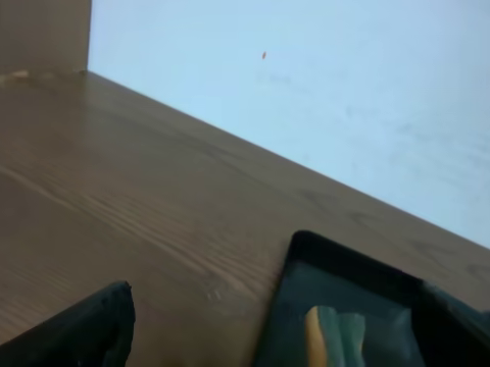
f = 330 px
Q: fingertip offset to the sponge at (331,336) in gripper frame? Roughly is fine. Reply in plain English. It's 5cm to the right, 17cm down and 13cm forward.
